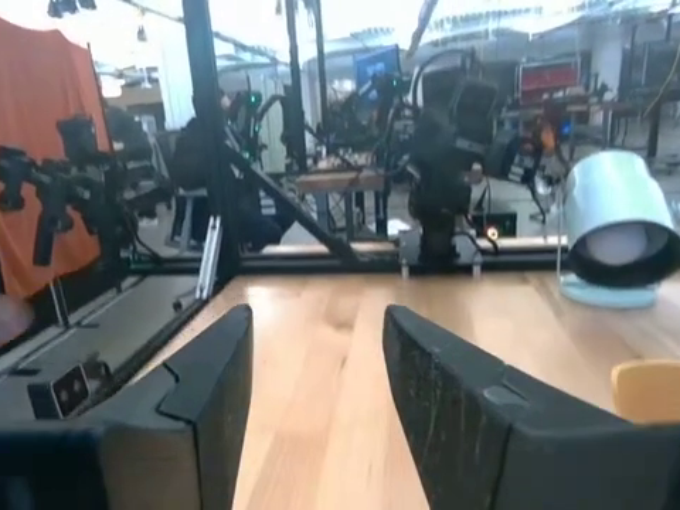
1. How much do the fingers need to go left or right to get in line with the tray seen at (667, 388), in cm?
right 24.3
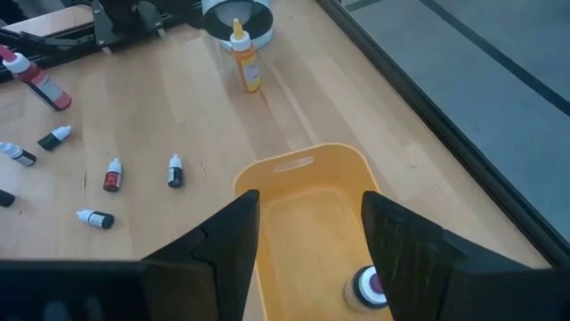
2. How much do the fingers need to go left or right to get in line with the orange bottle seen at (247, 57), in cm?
left 6.4
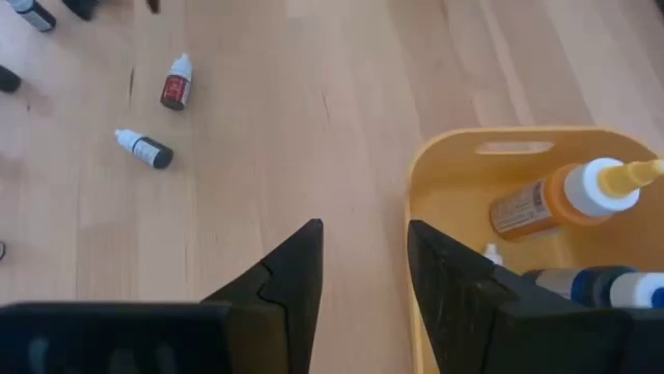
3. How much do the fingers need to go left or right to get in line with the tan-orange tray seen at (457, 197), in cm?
right 8.6
